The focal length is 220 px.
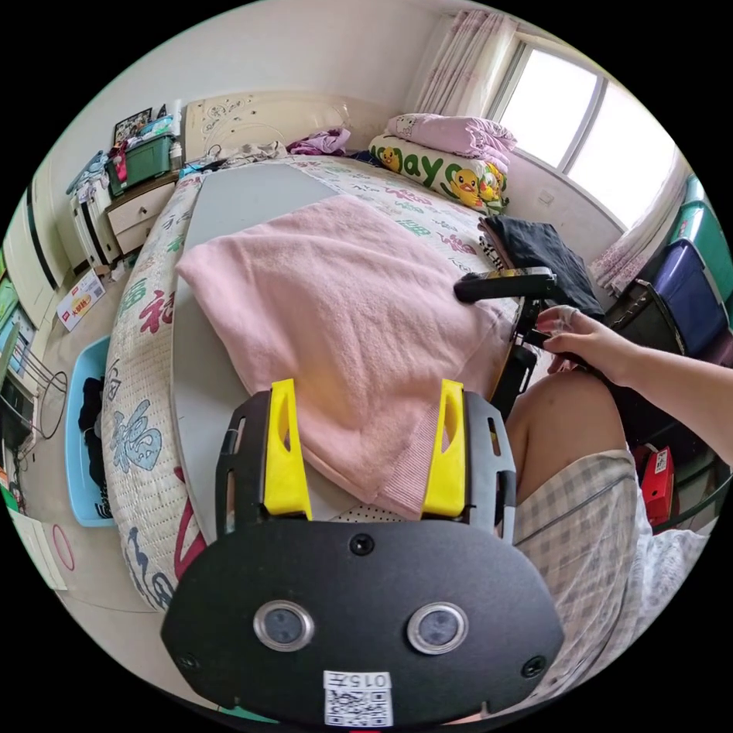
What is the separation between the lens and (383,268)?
0.730ft

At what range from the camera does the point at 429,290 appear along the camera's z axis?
22.8cm

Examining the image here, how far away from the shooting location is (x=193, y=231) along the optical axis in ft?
1.12

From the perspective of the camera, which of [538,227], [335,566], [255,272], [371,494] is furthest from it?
[538,227]

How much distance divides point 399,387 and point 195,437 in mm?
200

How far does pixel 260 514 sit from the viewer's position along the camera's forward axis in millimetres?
55

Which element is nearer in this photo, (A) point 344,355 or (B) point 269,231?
(A) point 344,355

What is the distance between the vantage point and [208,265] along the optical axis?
0.20m

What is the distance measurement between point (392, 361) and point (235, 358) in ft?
0.48

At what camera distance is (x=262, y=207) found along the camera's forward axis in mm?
433

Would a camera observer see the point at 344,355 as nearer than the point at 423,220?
Yes

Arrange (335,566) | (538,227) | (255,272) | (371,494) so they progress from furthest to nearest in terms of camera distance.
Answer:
1. (538,227)
2. (255,272)
3. (371,494)
4. (335,566)

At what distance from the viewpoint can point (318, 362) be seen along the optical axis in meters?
0.19

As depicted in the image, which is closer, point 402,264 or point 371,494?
point 371,494

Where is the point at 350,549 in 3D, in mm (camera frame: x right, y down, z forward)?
(-4, 46, 43)

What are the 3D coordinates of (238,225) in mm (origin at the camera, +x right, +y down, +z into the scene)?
(-275, -305, 363)

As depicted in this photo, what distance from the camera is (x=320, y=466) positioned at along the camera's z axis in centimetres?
16.4

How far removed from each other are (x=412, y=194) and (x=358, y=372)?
3.431 ft

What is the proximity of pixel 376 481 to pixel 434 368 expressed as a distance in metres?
0.12

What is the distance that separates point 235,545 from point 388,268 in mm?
247

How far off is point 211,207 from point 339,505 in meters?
0.77

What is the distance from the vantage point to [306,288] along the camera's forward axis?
194mm

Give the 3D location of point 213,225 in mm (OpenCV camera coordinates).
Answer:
(-349, -326, 362)
